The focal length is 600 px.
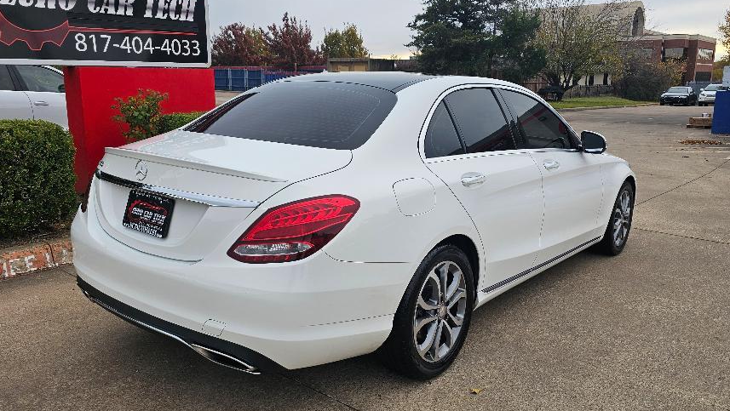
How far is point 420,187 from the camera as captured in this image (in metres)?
2.94

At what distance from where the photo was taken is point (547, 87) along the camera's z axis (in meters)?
46.6

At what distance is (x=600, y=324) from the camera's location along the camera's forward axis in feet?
12.9

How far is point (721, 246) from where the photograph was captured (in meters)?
5.77

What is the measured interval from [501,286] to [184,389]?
75.4 inches

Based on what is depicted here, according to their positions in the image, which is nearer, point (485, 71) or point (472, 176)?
point (472, 176)

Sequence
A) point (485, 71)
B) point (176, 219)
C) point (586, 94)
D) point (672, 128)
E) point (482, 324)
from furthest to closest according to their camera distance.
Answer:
point (586, 94) → point (485, 71) → point (672, 128) → point (482, 324) → point (176, 219)

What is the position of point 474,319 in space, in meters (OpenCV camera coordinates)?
(0.72, 0.76, 3.99)

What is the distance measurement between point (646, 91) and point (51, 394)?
6115 centimetres

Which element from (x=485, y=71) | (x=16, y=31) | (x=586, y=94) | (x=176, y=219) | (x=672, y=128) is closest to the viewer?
(x=176, y=219)

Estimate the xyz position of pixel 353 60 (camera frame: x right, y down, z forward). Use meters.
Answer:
(-1.30, -15.80, 65.39)

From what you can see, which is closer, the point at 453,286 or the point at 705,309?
the point at 453,286

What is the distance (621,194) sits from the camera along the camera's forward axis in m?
5.35

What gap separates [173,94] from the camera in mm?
7489

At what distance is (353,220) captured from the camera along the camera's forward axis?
8.37ft

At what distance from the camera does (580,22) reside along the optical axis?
43086mm

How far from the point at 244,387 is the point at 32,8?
429cm

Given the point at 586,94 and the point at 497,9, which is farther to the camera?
the point at 586,94

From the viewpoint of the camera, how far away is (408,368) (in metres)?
3.01

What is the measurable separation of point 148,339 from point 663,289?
146 inches

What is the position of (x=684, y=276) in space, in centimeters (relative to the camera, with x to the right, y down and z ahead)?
(261, 58, 490)

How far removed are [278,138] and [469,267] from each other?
1242mm

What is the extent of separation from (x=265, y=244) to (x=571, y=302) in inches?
107
